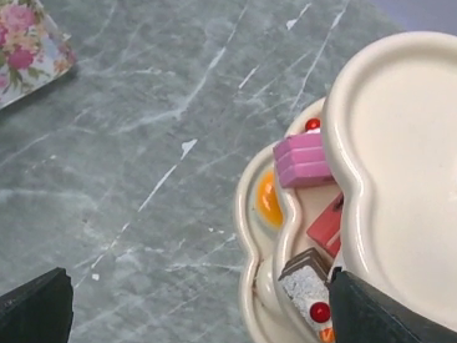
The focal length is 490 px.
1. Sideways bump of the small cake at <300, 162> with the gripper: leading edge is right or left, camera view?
Right.
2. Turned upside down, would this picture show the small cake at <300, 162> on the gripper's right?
No.
